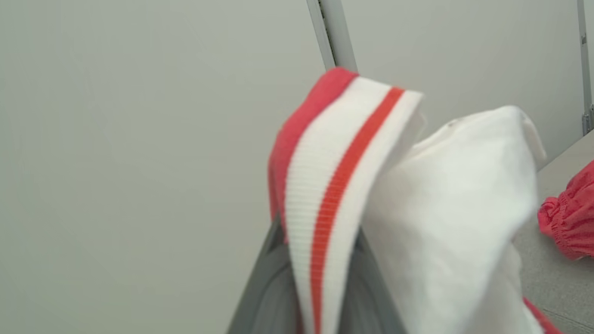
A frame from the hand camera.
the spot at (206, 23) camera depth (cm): 58.8
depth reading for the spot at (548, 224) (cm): 51.1
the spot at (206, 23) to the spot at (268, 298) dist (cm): 59.3
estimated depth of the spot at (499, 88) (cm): 100.1
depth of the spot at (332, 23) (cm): 70.6
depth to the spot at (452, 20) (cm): 86.8
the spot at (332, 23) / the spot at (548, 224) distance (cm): 50.8
